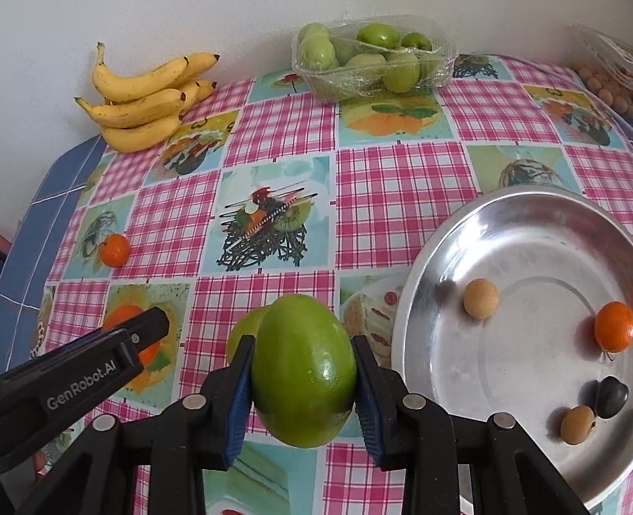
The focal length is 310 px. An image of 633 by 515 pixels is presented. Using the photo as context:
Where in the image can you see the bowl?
[435,260]

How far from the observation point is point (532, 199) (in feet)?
0.61

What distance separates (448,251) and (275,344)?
14.5 cm

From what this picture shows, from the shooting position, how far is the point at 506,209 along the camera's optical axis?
0.19m

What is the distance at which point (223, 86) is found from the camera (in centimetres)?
41.9

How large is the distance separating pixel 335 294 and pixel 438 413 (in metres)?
0.15

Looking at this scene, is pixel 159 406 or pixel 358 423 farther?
pixel 159 406

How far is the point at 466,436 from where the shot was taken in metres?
0.07

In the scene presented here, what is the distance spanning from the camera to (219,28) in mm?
338

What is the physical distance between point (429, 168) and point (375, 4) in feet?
0.86

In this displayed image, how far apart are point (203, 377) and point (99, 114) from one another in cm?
41.2

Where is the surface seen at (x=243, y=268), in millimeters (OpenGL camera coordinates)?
(-61, -9, -253)

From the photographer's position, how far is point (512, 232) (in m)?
0.20

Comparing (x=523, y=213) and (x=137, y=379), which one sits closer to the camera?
(x=523, y=213)

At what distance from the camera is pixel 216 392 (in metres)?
0.08

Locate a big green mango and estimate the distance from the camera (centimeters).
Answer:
[303, 376], 8.8 centimeters

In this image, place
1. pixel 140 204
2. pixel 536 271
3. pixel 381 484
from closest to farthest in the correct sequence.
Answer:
pixel 381 484, pixel 536 271, pixel 140 204

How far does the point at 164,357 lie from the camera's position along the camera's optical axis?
23.0 centimetres

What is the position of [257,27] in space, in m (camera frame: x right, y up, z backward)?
(-0.078, 0.326, -0.341)
